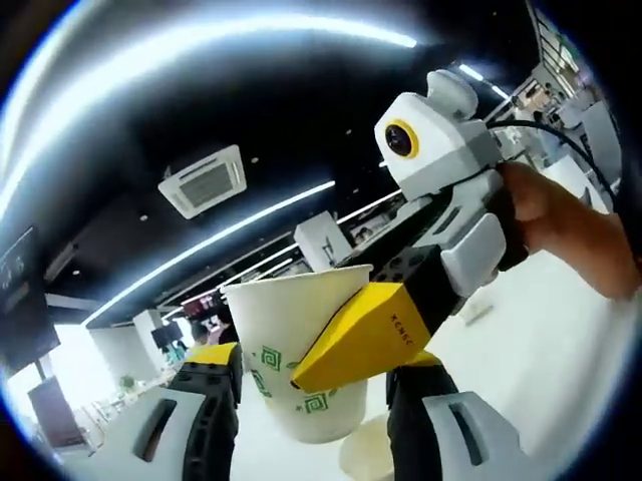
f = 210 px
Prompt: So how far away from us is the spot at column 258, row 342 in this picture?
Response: The spot at column 258, row 342 sits about 3.3 in away.

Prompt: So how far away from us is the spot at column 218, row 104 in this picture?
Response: The spot at column 218, row 104 sits about 56.9 in away.

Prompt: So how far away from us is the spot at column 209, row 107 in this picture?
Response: The spot at column 209, row 107 sits about 55.6 in away.

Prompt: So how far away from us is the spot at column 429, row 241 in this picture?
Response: The spot at column 429, row 241 sits about 3.3 in away.

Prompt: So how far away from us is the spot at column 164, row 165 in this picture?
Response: The spot at column 164, row 165 sits about 65.5 in away.

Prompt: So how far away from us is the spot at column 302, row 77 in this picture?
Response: The spot at column 302, row 77 sits about 64.1 in away.

